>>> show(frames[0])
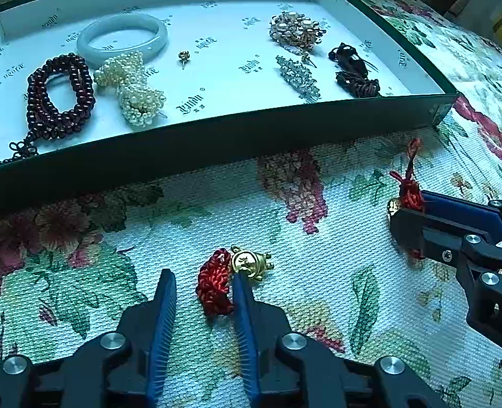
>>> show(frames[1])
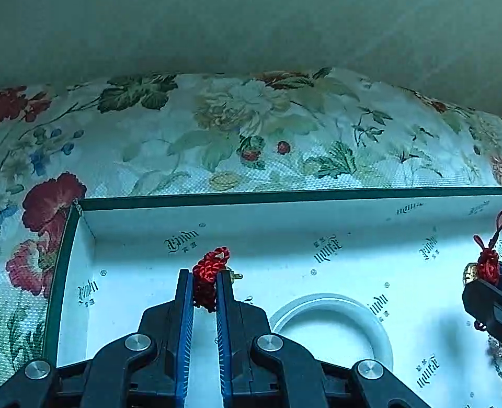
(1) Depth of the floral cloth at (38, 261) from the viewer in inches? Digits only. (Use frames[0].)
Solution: 4.7
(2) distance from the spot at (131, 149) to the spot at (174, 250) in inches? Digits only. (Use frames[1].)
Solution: 4.0
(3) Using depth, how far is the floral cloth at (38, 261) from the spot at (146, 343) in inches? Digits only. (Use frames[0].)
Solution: 3.1
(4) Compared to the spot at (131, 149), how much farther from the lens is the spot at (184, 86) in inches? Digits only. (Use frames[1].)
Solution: 2.0
